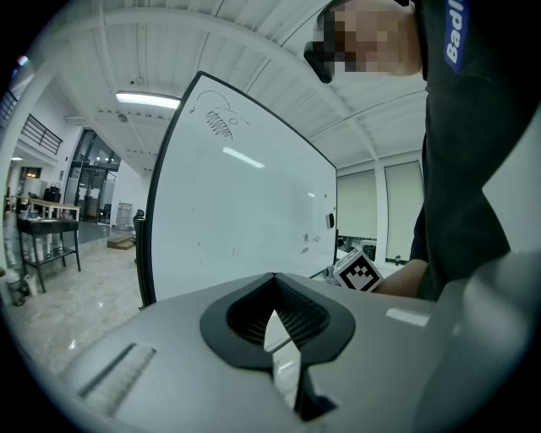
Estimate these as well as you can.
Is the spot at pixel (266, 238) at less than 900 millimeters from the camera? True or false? True
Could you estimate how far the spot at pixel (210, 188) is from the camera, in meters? 0.367
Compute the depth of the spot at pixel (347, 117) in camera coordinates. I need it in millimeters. 1435
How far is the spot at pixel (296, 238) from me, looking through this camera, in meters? 0.648
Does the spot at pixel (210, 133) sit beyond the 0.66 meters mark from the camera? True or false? False
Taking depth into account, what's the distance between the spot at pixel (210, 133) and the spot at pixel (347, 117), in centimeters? 200.6
